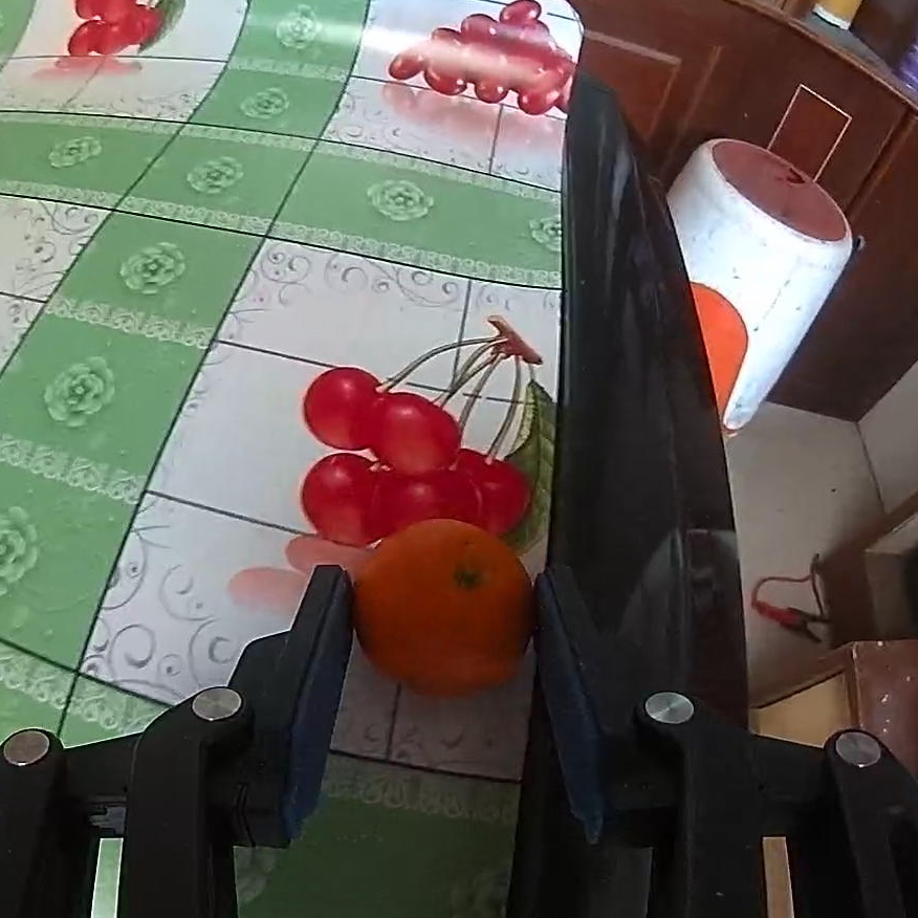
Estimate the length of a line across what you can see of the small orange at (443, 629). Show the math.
Physical span: about 3.4 cm
Edge pixels: (443, 519), (443, 695)
Span in the image = 695 - 519 = 176 px
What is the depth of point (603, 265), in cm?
20.5
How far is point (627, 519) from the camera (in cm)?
15.2
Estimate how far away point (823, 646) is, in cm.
94.5
